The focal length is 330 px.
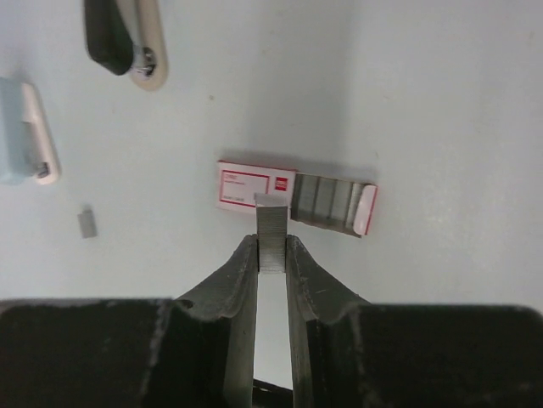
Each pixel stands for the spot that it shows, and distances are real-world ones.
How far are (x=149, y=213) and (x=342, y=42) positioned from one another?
0.220 metres

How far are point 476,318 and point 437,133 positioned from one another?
0.218m

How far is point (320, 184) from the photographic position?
0.810 ft

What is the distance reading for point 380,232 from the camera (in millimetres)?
242

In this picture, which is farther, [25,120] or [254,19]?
[25,120]

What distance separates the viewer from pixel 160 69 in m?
0.284

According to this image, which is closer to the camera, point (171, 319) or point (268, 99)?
point (171, 319)

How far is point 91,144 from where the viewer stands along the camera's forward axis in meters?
0.325

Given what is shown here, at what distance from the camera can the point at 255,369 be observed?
0.296m

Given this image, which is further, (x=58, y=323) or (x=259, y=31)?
(x=259, y=31)

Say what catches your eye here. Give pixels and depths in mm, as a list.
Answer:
- box (254, 189): 260 mm
- blue stapler (22, 127): 321 mm
- staples (271, 223): 138 mm

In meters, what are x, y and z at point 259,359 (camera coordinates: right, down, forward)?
(-0.014, 0.136, 0.293)

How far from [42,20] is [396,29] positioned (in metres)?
0.339

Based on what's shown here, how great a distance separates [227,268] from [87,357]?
0.237 ft

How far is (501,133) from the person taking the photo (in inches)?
8.27

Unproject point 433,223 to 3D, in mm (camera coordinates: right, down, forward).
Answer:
(110, 12, 230)

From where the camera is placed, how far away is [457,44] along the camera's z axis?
0.699 feet

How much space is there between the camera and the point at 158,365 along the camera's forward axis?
0.105 ft
